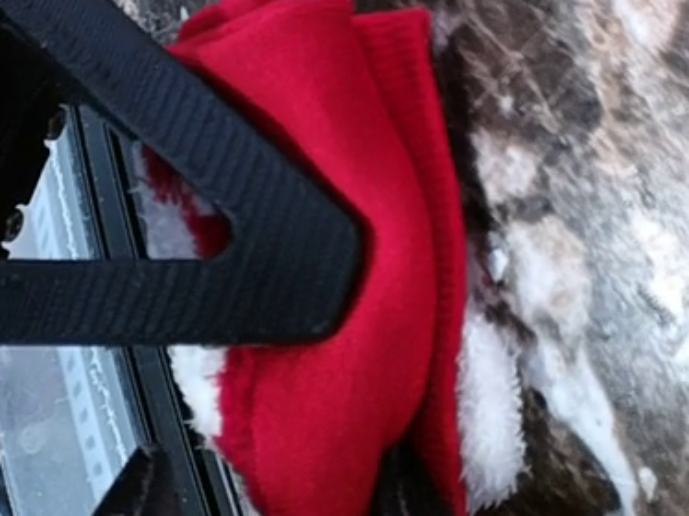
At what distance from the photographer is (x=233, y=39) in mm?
73

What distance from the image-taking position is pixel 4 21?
67 mm

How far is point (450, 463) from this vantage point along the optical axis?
0.249 feet

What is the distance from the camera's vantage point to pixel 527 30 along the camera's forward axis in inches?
2.67

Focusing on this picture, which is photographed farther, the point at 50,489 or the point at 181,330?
the point at 50,489

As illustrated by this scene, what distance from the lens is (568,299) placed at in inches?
2.68

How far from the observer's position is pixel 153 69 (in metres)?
0.068

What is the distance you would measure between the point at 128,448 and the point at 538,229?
161 mm

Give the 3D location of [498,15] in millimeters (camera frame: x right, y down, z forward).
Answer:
(19, -29, 71)

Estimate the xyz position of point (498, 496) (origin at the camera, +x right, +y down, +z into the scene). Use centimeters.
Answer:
(2.1, 3.1, 7.8)

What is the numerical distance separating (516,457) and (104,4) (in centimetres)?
7.4

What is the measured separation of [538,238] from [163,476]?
53 mm

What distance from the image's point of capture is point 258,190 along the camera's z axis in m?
0.070

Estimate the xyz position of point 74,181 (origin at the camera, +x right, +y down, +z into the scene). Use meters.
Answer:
(-0.096, -0.028, 0.210)

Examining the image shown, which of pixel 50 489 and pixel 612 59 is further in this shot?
pixel 50 489

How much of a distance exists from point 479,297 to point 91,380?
0.567 feet

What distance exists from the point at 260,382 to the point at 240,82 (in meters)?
0.036

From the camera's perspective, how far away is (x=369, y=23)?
7.7 centimetres

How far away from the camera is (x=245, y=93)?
7.3 centimetres
